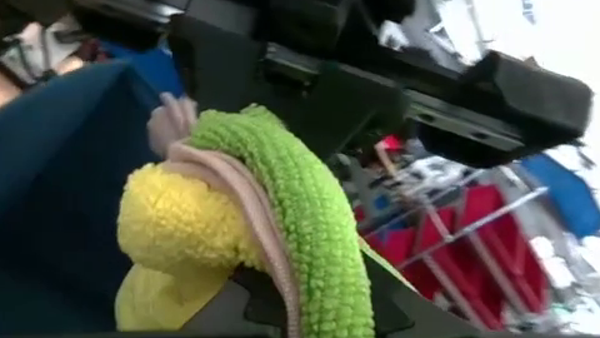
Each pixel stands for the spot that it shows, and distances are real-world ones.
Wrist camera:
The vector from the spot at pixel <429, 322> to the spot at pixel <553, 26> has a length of 398.9 cm.
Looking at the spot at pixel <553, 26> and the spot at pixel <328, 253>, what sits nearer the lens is the spot at pixel <328, 253>.
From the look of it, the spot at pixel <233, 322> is 6.0 cm from the camera.
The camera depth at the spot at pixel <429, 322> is 6.3 cm.
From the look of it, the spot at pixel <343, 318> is 6.5 cm from the camera.
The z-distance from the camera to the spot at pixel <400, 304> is 6.9 cm.
